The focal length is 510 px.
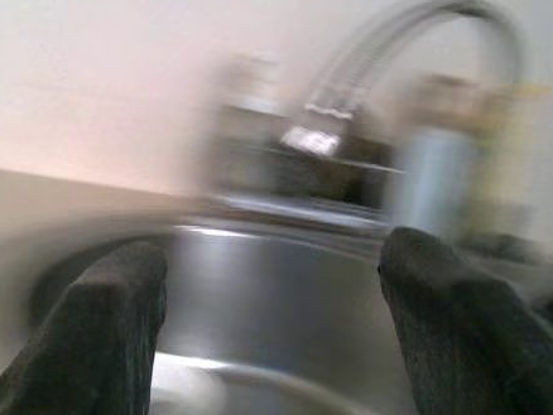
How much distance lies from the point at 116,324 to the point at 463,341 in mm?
46

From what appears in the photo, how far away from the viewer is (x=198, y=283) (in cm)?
53.8

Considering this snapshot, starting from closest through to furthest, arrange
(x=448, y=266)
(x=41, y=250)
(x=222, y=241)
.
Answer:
(x=448, y=266), (x=41, y=250), (x=222, y=241)

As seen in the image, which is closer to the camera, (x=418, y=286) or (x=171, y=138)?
(x=418, y=286)

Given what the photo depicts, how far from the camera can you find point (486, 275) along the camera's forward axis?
0.261ft

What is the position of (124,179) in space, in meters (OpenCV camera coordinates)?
(-0.196, -0.035, 0.643)

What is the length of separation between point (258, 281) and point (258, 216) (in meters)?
0.076

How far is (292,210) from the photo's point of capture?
0.577 metres

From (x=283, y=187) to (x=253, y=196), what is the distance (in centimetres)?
3.6

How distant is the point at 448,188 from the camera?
22.94 inches

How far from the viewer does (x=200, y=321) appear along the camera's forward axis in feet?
1.767

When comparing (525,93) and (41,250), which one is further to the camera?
(525,93)

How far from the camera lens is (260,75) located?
58.1 cm

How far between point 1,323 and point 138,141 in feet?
1.241

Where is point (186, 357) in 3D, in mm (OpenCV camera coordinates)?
(-95, 158, 526)

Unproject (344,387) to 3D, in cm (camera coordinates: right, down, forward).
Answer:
(7.0, 19.1, 54.3)

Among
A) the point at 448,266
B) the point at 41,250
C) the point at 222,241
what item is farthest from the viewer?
the point at 222,241

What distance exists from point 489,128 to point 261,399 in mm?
387

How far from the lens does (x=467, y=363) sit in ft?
0.228

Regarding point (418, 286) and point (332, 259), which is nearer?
point (418, 286)

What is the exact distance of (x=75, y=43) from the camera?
60.5 cm

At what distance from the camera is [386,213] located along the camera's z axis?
1.955ft

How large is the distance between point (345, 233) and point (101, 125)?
32.7 centimetres
